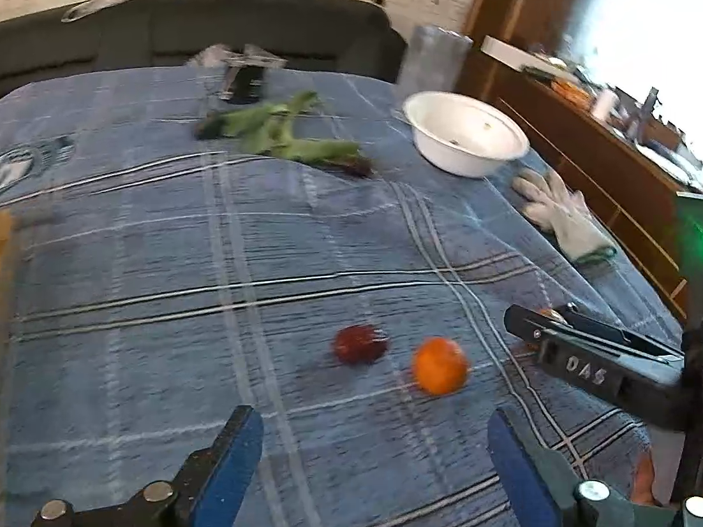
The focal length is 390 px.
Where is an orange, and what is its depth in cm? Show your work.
Position in the image: (439, 362)
Edges: (440, 337), (440, 396)
Size in pixels = 396 − 337 = 59 px
Physical size ≈ 3.2 cm
Distance = focal length × physical size ÷ size in pixels = 390 × 3.2 ÷ 59 = 21.2 cm
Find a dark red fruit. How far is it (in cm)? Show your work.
Position in the image: (362, 342)
Edges: (333, 344), (388, 344)
Size in pixels = 388 − 333 = 55 px
Physical size ≈ 3.1 cm
Distance = focal length × physical size ÷ size in pixels = 390 × 3.1 ÷ 55 = 22.0 cm
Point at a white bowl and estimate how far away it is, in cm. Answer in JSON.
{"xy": [467, 138], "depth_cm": 46.3}
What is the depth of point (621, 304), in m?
0.337
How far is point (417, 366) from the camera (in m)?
0.212
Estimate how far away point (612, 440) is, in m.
0.215
